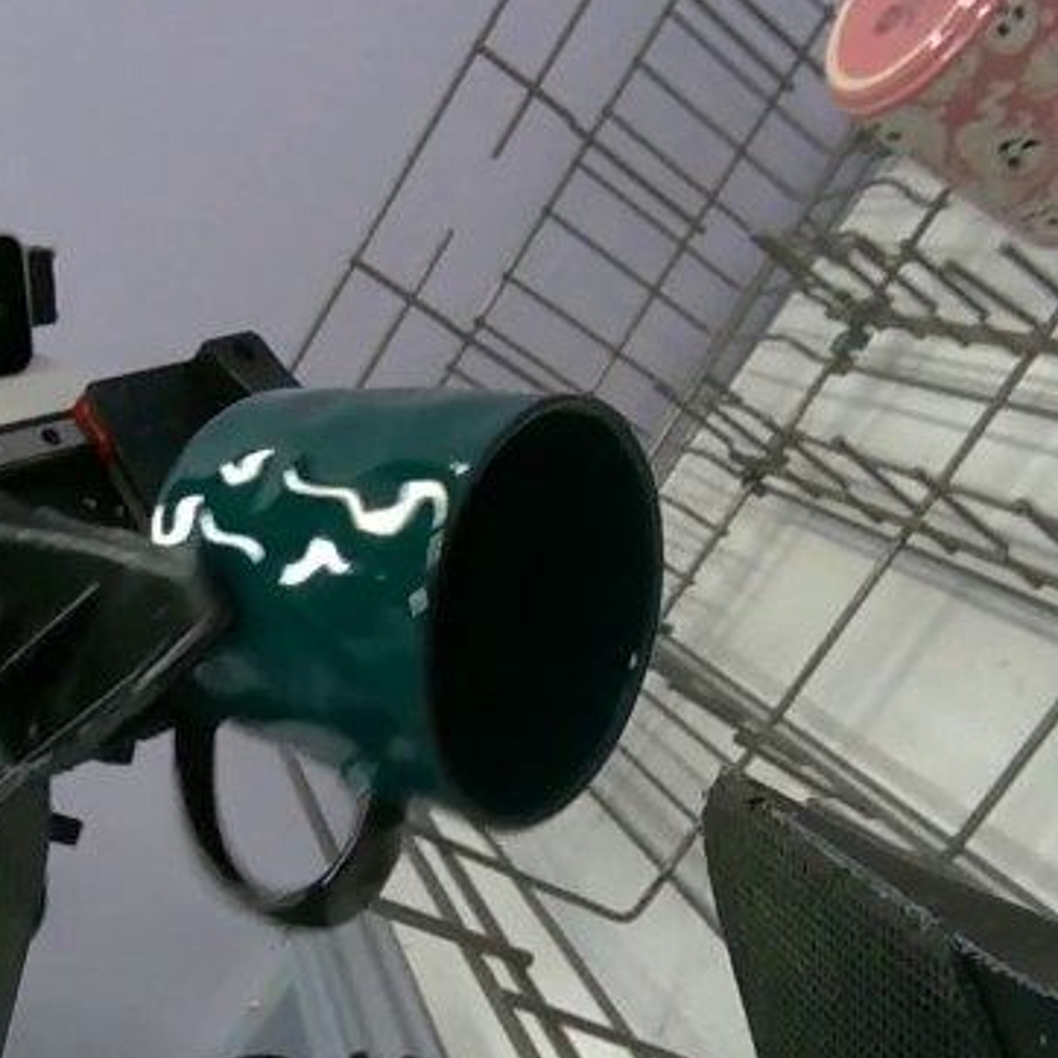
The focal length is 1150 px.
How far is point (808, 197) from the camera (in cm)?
63.5
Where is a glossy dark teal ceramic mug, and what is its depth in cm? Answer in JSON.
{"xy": [431, 556], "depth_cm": 18.9}
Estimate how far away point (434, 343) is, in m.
0.63
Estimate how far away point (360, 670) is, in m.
0.20
